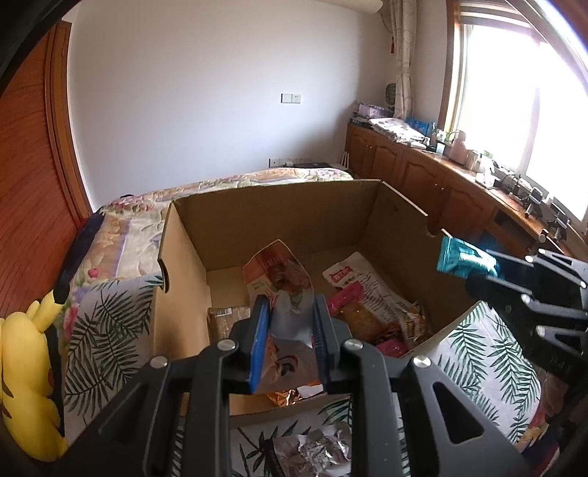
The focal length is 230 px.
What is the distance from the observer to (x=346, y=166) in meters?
2.135

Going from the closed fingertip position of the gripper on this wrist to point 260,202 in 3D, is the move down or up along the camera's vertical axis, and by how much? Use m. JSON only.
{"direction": "up", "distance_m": 0.088}

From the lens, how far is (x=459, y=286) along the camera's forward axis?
21.0 centimetres

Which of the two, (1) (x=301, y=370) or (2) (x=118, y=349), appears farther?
(2) (x=118, y=349)

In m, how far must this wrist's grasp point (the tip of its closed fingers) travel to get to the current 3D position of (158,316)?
0.094

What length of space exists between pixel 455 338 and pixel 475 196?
3.634 ft

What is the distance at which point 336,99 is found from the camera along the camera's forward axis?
1741mm

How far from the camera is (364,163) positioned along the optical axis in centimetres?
186.5

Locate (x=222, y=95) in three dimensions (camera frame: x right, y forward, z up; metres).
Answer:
(-0.548, 1.440, 1.175)

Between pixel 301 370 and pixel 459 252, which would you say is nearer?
pixel 301 370

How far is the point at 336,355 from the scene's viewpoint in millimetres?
74

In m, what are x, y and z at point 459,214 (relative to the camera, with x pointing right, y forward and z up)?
(0.994, 1.069, 0.175)

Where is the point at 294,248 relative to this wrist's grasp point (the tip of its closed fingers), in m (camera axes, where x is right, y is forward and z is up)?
(0.003, 0.220, 0.028)

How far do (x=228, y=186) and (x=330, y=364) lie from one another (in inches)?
44.79

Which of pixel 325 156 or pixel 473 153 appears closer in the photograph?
pixel 473 153

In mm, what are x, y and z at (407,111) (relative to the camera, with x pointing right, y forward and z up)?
(995, 1520, 1148)

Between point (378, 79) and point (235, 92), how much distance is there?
1.391 meters

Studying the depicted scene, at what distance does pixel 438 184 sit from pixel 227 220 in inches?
54.57

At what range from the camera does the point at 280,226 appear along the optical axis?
31.8 centimetres

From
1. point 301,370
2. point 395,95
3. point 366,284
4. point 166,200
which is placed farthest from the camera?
point 395,95

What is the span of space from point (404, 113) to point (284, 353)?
208.4 centimetres

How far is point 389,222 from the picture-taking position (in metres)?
0.322

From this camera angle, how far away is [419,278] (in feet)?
0.905

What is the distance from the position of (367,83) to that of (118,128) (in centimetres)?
227.9

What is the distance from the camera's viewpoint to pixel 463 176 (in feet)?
3.207

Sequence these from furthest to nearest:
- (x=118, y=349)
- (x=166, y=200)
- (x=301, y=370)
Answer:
(x=166, y=200) → (x=118, y=349) → (x=301, y=370)

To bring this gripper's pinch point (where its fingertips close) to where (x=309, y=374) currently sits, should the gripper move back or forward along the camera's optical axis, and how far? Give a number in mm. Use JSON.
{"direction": "back", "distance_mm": 25}
